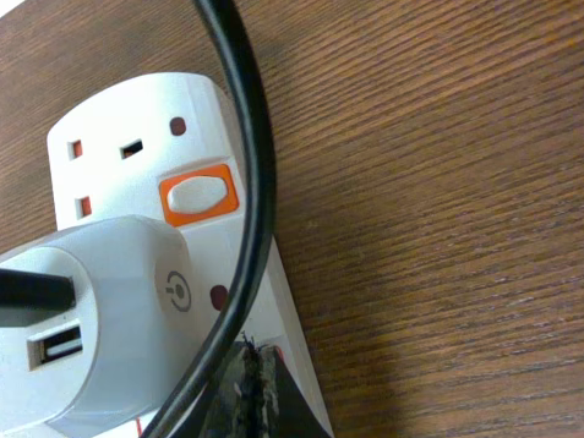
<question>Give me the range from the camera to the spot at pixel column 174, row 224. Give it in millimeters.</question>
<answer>123mm.</answer>
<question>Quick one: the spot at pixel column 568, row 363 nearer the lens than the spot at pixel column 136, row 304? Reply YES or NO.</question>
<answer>NO.</answer>
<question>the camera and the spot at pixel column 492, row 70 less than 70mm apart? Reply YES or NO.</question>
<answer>NO.</answer>
